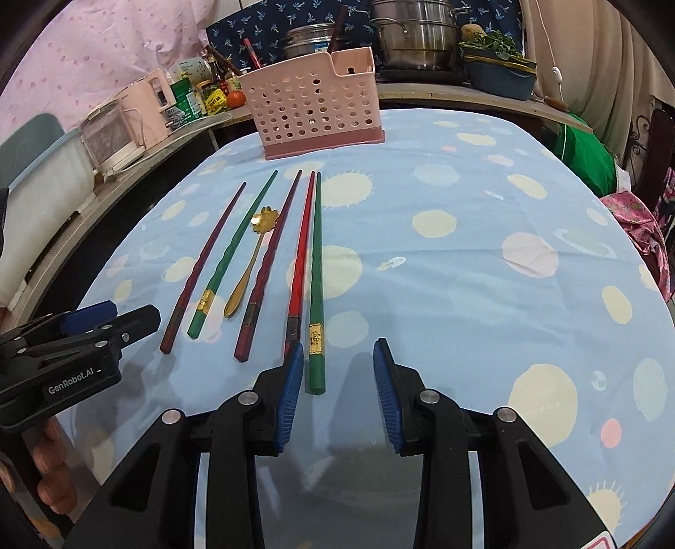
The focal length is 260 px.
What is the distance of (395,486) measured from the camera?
8.8 cm

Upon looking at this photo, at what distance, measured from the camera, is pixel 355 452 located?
10.2 cm

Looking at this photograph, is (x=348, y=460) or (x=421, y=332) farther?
(x=421, y=332)

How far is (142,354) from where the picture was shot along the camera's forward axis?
16.0 centimetres

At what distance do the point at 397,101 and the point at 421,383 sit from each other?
0.65 metres

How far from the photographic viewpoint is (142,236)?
0.978ft

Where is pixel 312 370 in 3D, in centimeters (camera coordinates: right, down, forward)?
(-1.4, 4.5, 13.1)

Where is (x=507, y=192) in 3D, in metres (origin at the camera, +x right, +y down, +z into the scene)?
(0.164, -0.089, 0.205)

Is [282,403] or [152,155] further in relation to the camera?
[152,155]

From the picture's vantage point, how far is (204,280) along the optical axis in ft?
0.66

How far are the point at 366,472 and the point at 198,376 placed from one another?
0.379 feet

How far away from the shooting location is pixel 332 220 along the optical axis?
0.721 ft

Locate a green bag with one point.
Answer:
(586, 156)

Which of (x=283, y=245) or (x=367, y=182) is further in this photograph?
(x=367, y=182)

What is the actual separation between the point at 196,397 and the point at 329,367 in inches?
3.40

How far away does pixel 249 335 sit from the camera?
0.500 ft

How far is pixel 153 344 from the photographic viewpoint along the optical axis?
0.543ft

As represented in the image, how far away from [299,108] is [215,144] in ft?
1.70
